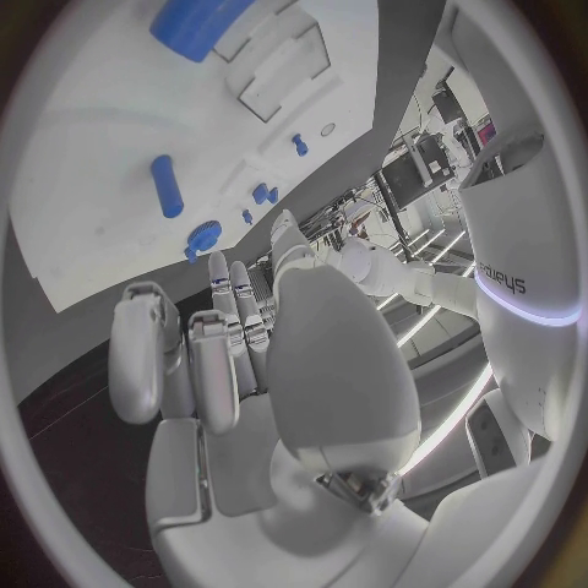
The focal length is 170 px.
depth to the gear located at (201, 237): 24.0 cm
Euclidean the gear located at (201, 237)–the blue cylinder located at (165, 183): 16.2 cm
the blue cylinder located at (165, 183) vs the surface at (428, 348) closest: the blue cylinder located at (165, 183)
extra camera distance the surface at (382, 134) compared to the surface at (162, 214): 11.6 cm
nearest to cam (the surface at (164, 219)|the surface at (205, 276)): the surface at (164, 219)
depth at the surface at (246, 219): 26.2 cm
